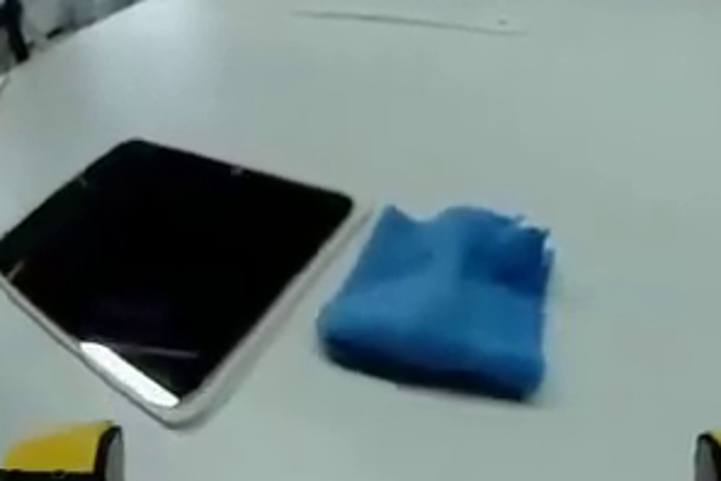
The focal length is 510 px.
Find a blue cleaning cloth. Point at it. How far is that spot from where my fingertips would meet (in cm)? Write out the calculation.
Where the fingertips would meet: pixel (428, 418), depth ≈ 12.8 cm
Blue cleaning cloth: pixel (440, 304), depth ≈ 20.5 cm
Ahead = object depth − fingertip depth = 20.5 − 12.8 = 7.7 cm
Right of the fingertips ≈ 1.1 cm
Down from the fingertips ≈ -1.7 cm
Straight-line distance = √(ahead² + right² + down²) = √(7.7² + 1.1² + (-1.7)²) = 8.0 cm
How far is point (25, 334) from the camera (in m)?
0.228
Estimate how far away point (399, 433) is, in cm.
18.4
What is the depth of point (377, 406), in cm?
19.4
